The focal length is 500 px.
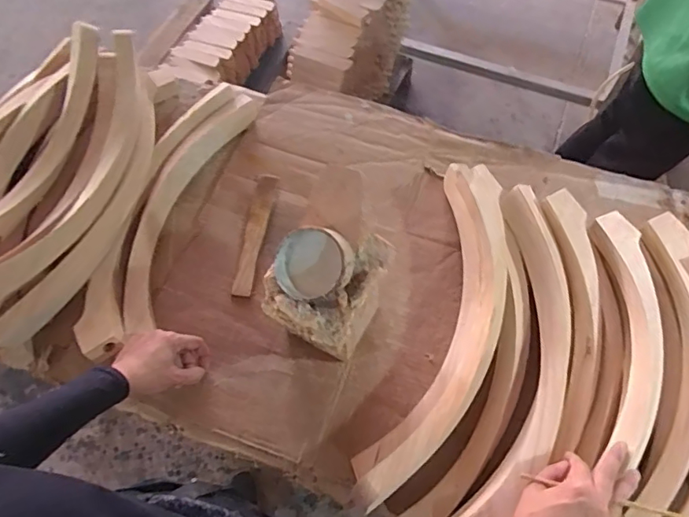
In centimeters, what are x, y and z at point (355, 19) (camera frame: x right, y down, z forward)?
(3.4, -75.0, 159.7)

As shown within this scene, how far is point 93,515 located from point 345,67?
54.59 inches

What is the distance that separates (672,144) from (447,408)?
834 millimetres

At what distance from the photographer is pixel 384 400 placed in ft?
2.28

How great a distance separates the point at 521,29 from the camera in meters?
2.16

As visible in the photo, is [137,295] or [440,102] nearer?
[137,295]

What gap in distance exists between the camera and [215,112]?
88.4cm

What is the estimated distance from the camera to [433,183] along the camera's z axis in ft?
2.82

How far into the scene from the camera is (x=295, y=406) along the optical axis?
2.282ft

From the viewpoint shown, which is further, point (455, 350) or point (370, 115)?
point (370, 115)

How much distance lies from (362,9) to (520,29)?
0.90 metres

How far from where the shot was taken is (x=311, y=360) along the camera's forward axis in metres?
0.72

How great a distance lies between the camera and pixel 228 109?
0.90m

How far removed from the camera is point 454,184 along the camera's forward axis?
777 millimetres

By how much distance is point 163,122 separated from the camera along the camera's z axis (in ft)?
3.22

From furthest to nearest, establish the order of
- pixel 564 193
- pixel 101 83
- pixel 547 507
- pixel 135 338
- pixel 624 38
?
pixel 624 38, pixel 101 83, pixel 564 193, pixel 135 338, pixel 547 507

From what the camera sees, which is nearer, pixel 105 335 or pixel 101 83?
pixel 105 335

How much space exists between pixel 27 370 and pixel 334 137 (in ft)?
1.97

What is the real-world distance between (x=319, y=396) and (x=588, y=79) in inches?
75.48

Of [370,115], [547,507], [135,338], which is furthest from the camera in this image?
[370,115]

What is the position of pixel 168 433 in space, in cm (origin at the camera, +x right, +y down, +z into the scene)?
(-49.8, 49.5, 142.8)

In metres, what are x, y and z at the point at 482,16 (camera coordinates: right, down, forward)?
(0.604, -1.054, 2.215)

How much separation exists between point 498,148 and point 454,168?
0.12 metres
